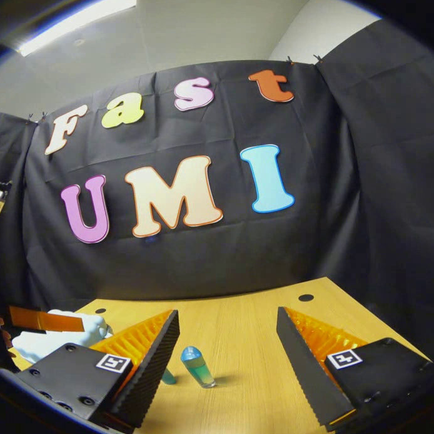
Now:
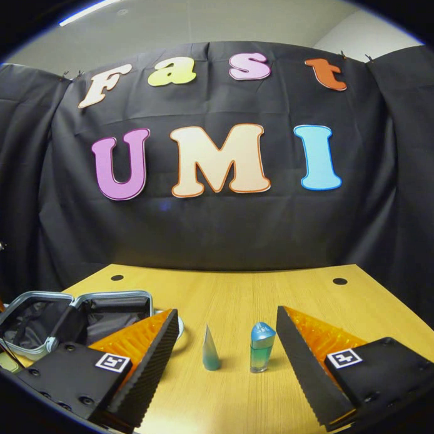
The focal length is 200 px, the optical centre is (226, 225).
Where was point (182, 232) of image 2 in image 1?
[150, 267]
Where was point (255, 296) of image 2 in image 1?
[222, 319]
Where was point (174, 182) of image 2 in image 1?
[134, 224]
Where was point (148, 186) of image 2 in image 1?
[112, 228]
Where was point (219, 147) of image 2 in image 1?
[170, 184]
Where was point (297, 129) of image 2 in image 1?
[243, 153]
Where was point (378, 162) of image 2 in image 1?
[334, 170]
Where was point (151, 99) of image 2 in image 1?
[106, 142]
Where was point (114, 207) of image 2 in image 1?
[88, 249]
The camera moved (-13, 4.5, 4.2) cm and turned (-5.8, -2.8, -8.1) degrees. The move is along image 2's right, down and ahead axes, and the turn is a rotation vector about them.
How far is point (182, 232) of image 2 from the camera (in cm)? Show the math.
In image 1: (150, 267)
Lens distortion: too large to triangulate
Depth ~ 77.6 cm
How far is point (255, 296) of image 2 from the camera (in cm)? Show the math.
In image 1: (222, 319)
Lens distortion: too large to triangulate
Depth ~ 60.4 cm
